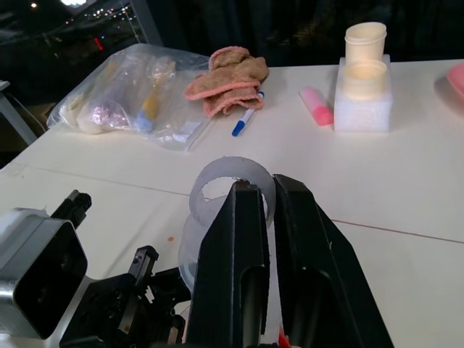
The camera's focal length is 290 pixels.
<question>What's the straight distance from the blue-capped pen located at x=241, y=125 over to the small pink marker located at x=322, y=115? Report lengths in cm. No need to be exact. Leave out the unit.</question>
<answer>13</answer>
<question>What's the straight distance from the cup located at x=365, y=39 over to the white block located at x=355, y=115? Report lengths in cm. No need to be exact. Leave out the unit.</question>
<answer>11</answer>
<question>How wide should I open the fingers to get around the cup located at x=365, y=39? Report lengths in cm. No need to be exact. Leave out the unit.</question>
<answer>5</answer>
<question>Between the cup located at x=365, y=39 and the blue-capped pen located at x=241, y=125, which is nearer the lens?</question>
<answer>cup</answer>
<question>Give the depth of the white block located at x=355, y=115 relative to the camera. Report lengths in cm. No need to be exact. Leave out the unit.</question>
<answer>41</answer>
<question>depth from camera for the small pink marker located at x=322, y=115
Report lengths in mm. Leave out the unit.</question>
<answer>454</answer>
